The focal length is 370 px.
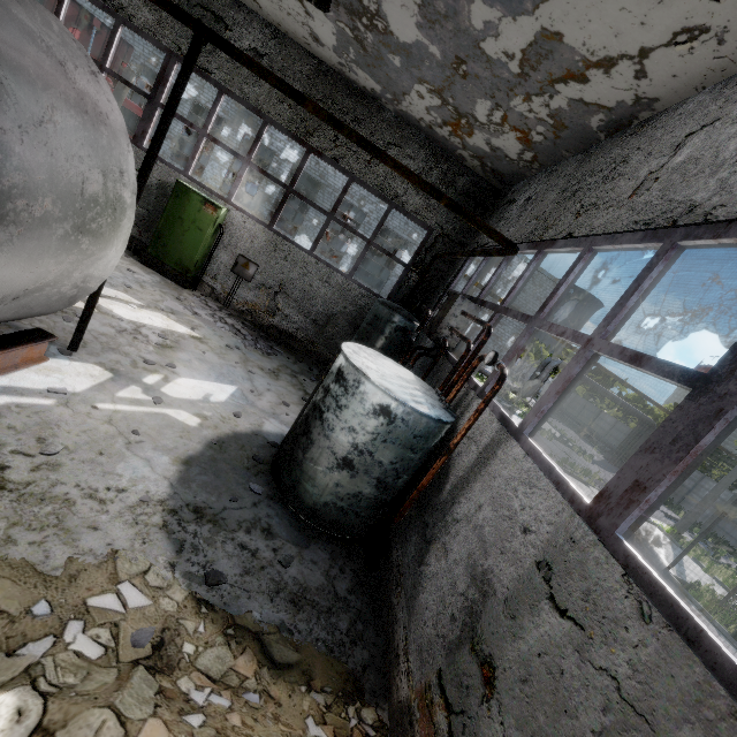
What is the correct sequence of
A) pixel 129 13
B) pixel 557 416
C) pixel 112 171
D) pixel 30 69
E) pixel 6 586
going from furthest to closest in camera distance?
pixel 557 416 > pixel 129 13 > pixel 112 171 > pixel 30 69 > pixel 6 586

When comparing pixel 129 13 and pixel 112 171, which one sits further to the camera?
pixel 129 13

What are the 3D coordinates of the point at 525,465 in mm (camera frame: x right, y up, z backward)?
(1500, -929, -3518)

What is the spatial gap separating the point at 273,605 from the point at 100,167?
15.6 feet

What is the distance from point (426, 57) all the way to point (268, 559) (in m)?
8.44

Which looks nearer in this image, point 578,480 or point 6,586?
point 6,586

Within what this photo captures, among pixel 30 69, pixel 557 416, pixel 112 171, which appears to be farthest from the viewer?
pixel 557 416

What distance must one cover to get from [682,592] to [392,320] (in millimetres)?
13145

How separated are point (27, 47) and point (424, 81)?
670cm

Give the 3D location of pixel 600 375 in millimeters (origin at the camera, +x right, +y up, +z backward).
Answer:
(31976, -1031, -50781)

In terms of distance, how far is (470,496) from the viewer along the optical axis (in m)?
4.04

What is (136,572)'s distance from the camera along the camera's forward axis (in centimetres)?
324

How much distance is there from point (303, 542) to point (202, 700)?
2.11 meters

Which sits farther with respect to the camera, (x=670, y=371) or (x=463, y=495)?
(x=463, y=495)

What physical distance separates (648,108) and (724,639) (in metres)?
14.0

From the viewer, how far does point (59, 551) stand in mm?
3072

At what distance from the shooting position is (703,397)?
2.41 meters

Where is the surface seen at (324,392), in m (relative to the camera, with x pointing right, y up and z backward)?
(-0.61, -0.32, -5.05)

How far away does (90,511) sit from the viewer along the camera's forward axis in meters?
3.50

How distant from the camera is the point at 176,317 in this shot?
332 inches

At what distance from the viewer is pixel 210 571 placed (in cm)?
361

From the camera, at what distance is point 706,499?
1975 centimetres

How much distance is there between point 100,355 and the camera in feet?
18.6
